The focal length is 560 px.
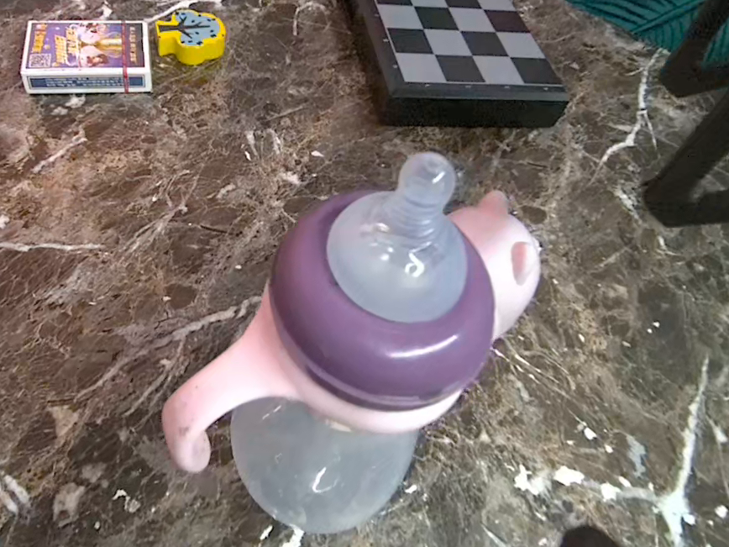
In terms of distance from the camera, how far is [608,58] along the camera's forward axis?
55.5 centimetres

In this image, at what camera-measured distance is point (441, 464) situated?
29.8 cm

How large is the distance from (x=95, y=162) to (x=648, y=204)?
307 millimetres

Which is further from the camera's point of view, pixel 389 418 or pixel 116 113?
pixel 116 113

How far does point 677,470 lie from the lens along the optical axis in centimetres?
33.2

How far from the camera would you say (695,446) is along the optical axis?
1.123 feet

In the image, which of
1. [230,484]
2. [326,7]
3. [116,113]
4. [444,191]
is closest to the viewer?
[444,191]

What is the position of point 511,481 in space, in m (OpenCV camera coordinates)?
(0.069, 0.095, 0.304)

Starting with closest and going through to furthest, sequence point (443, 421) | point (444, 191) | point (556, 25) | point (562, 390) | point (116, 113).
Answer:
point (444, 191) < point (443, 421) < point (562, 390) < point (116, 113) < point (556, 25)

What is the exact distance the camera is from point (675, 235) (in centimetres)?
43.6

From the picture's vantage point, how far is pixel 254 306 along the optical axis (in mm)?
318

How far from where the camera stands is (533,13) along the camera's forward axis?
57.8 centimetres

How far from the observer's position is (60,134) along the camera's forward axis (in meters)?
0.350

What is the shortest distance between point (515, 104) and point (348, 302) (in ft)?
1.114

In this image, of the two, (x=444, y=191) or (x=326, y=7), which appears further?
(x=326, y=7)

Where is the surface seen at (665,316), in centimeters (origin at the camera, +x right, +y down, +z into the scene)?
(18.2, 2.3, 39.1)

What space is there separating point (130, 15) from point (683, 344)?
45.6cm

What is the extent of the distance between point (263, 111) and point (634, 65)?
0.358m

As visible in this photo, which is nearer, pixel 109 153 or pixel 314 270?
pixel 314 270

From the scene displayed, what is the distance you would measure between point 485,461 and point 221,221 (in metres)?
0.194

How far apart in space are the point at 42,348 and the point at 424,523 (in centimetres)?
20.4

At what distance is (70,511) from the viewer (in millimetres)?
238

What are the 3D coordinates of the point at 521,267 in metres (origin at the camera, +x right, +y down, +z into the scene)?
(0.080, -0.004, 0.316)
